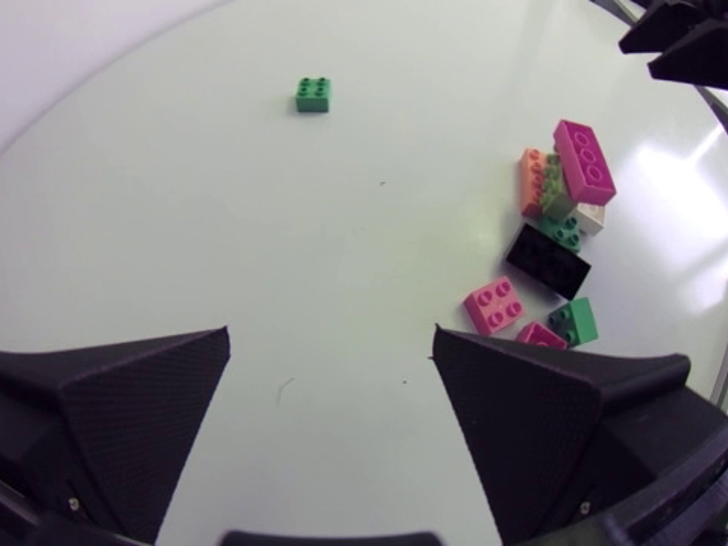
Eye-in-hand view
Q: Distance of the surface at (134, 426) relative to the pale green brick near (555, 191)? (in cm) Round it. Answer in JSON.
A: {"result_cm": 26}
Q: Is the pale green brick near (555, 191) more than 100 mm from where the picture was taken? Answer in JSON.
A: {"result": true}
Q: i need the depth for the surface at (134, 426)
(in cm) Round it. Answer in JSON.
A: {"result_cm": 5}
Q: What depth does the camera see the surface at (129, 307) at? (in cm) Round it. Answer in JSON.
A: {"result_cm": 23}
